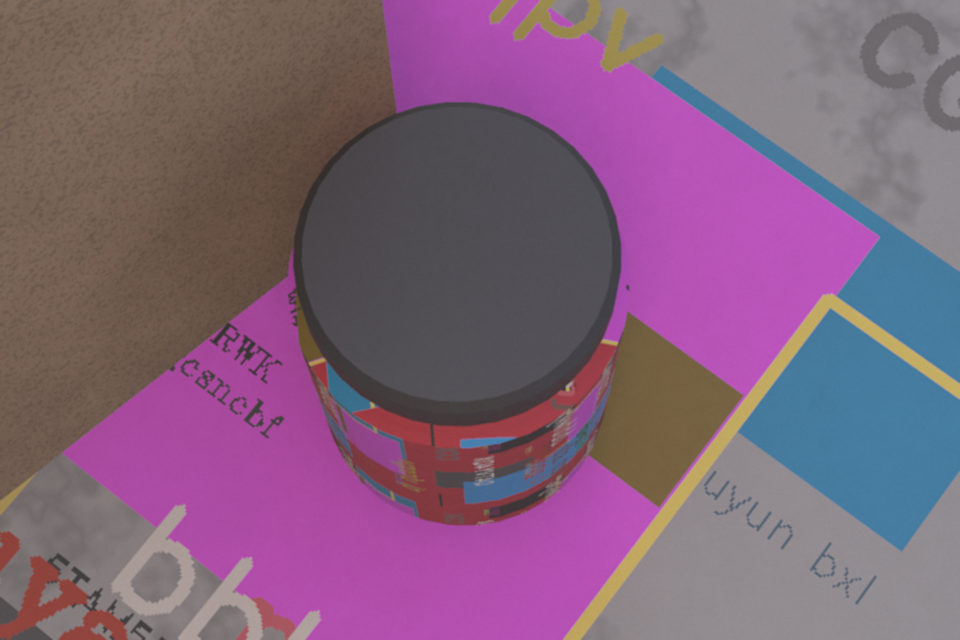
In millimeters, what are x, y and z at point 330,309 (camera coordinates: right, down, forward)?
(-30, -2, 384)

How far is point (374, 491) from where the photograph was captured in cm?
48.0

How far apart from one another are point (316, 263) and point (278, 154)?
0.187ft

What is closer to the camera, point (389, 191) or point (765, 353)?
point (389, 191)

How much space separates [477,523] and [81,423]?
104 mm

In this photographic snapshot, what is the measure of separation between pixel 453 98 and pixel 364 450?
0.129 m

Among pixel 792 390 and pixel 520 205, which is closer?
pixel 520 205

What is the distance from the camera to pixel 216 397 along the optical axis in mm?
497

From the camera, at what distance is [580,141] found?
517 mm

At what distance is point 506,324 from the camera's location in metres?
0.382

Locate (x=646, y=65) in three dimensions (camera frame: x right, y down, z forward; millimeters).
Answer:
(46, -70, 523)

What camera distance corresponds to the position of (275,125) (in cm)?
42.1

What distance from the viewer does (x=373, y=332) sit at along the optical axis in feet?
1.253

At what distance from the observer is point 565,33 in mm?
526

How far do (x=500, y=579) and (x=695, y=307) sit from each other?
0.089 m

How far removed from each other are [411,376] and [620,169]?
0.154 meters

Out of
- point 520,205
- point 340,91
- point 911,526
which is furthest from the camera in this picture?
point 911,526

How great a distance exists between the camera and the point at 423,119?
39.5 centimetres

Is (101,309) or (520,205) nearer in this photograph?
(520,205)

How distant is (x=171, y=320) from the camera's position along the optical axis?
472 mm

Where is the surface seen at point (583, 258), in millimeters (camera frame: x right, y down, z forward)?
(21, -12, 386)

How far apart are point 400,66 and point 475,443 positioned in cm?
16.1

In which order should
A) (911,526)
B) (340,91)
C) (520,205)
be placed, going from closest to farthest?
1. (520,205)
2. (340,91)
3. (911,526)
